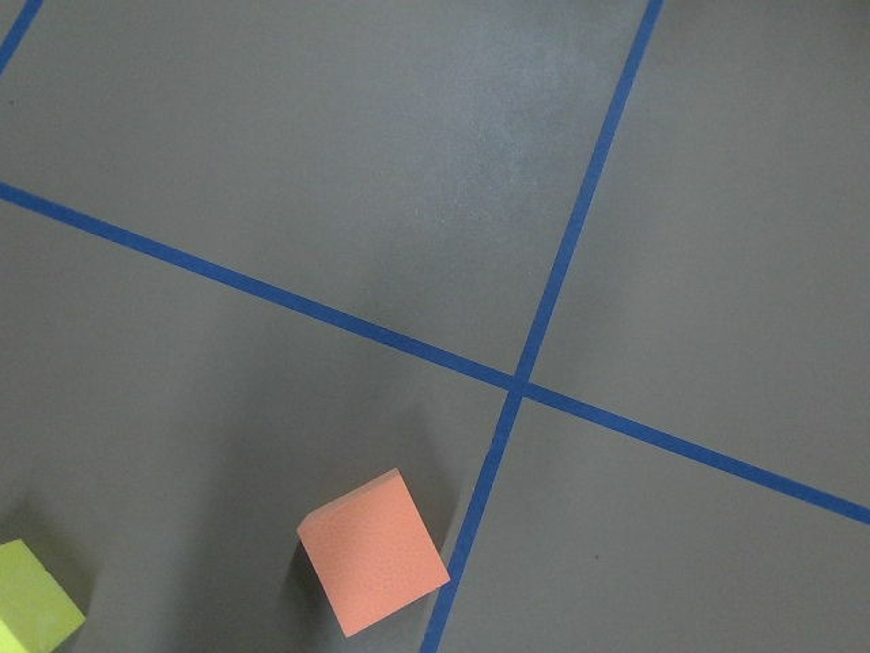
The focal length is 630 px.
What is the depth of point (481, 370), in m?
0.407
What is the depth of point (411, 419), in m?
0.398
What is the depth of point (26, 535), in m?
0.371
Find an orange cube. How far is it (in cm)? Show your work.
Pixel: (375, 561)
Edge pixels: (344, 496), (398, 609)
Size in the image = sqrt((398 - 344)^2 + (609 - 496)^2) = 125 px
True size: about 6.3 cm
Depth = focal length * true size / size in the image = 630 * 6.3 / 125 = 31.8 cm
